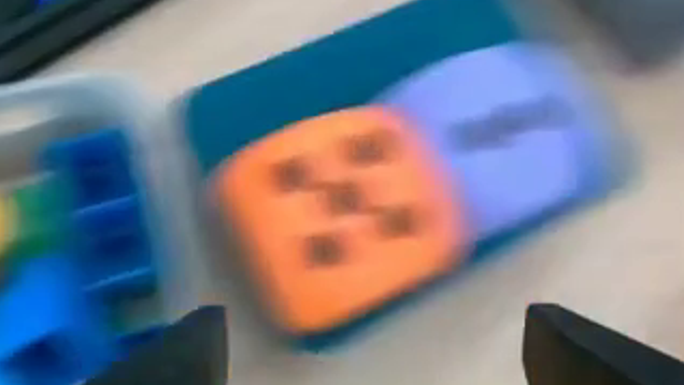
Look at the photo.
the orange die at pixel (334, 220) depth from viewpoint: 0.276 m
depth reading for the purple die at pixel (506, 134): 0.307 m
point (164, 263) or point (596, 87) nearer camera: point (164, 263)
point (334, 160) camera depth: 0.285 m
point (321, 175) range from camera: 0.282 m
point (644, 252) camera range: 0.399 m
distance camera to point (117, 175): 0.286 m
distance camera to point (373, 319): 0.290 m
